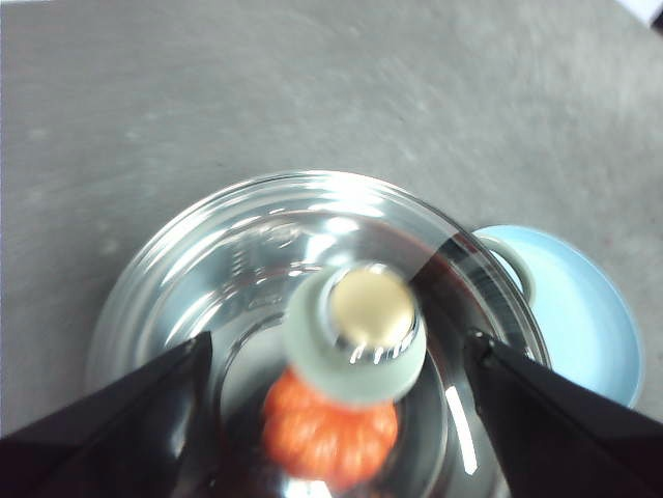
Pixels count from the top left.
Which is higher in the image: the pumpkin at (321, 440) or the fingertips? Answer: In the image, the fingertips appear higher than the pumpkin at (321, 440).
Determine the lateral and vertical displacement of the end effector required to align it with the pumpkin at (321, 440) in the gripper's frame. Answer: The gripper should go 1.0 centimeters to the left and 11.6 centimeters down.
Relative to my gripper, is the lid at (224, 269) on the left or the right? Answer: Confirmed: left.
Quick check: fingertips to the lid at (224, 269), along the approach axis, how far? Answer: About 16.6 centimeters, forward only.
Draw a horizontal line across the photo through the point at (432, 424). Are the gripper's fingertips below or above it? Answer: The gripper's fingertips appear above the point at (432, 424) in the photo.
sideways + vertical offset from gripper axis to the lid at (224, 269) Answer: Aligning the claw with the lid at (224, 269) in the gripper's own frame takes 7.4 centimeters to the left and 4.7 centimeters down.
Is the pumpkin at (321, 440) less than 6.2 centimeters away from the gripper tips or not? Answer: no
